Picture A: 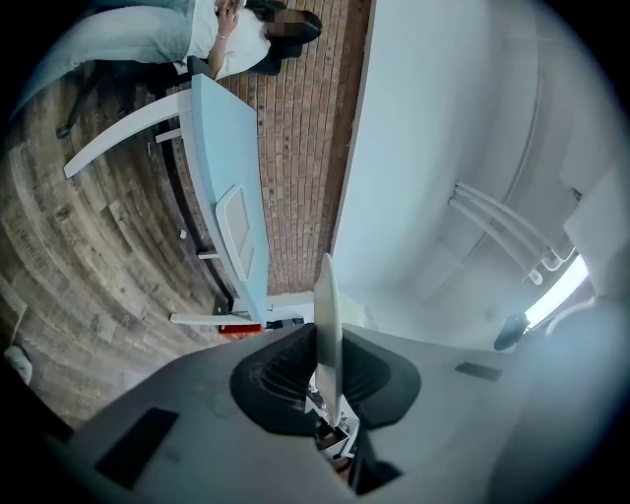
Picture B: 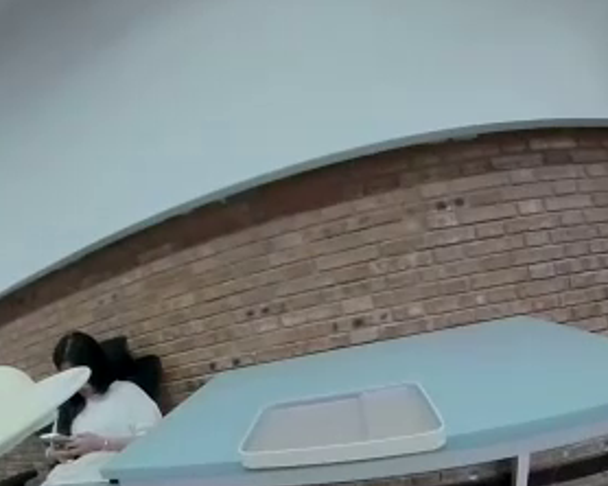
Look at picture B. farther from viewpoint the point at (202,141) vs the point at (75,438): the point at (202,141)
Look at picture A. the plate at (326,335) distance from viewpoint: 0.10 metres
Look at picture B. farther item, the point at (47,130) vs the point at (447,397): the point at (47,130)
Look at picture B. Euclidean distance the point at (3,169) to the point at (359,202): 1.69 metres
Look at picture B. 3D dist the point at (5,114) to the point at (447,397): 2.19 metres
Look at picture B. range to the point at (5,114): 1.37 metres
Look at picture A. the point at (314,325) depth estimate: 0.11 metres
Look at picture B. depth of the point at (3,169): 1.33 metres
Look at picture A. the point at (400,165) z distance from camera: 1.05 metres
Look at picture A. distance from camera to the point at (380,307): 2.29 metres
